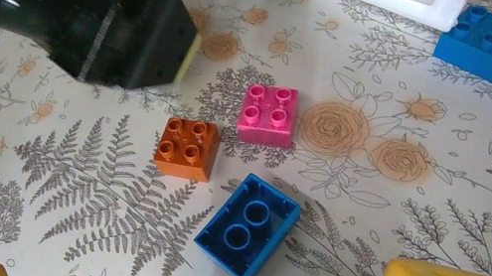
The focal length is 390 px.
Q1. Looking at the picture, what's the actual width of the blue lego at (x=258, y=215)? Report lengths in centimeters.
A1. around 3.4 centimeters

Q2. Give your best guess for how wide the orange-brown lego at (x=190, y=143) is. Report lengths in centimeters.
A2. around 3.5 centimeters

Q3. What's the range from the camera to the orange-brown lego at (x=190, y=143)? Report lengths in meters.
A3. around 0.233 meters

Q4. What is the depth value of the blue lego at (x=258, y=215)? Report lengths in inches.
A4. around 8.2 inches

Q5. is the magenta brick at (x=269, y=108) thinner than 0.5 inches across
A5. no

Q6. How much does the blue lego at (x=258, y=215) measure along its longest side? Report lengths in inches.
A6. around 1.9 inches

